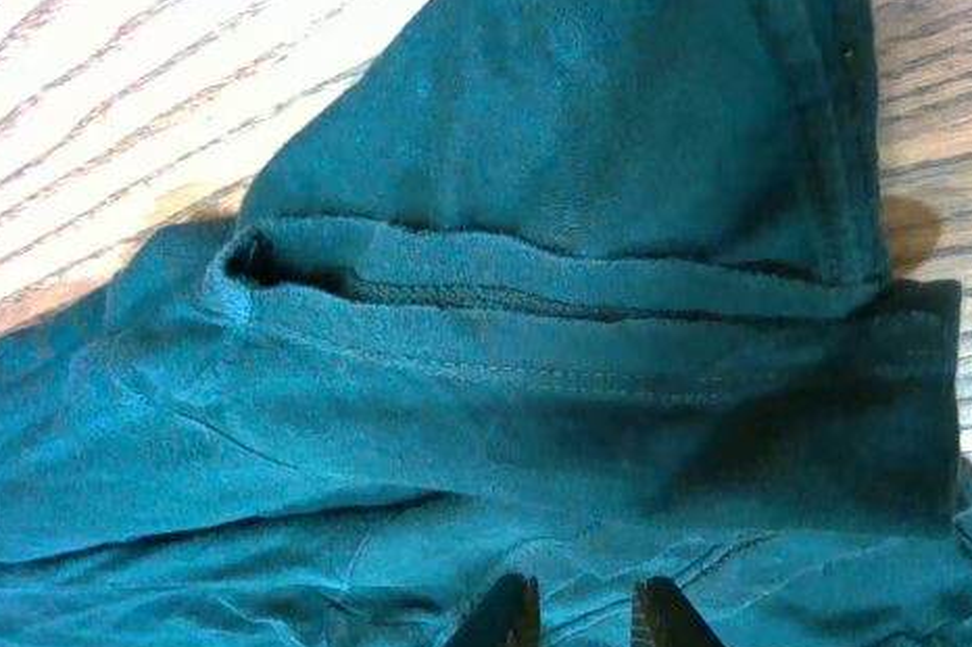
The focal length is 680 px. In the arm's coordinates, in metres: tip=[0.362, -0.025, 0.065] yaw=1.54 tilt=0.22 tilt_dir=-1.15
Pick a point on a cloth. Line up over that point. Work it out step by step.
Cloth: at (539, 349)
Spot straight below the gripper: (646, 363)
Offset right in the image ≈ -0.019 m
Offset up in the image ≈ 0.012 m
Image right, in the arm's axes = (cos(yaw), sin(yaw)) = (cos(1.54), sin(1.54)) = (0.031, 1.000)
Image up, in the arm's axes = (-sin(yaw), cos(yaw)) = (-1.000, 0.031)
Move = offset right × image right + offset up × image up = -0.019 × (0.031, 1.000) + 0.012 × (-1.000, 0.031) = (-0.013, -0.019) m
Target = tip + move = (0.362, -0.025) + (-0.013, -0.019) = (0.349, -0.044) m
Length of the move = √((-0.013)² + (-0.019)²) = 0.023 m
Lined up already (within 0.02 m)? 0.023 ≥ 0.02, so no
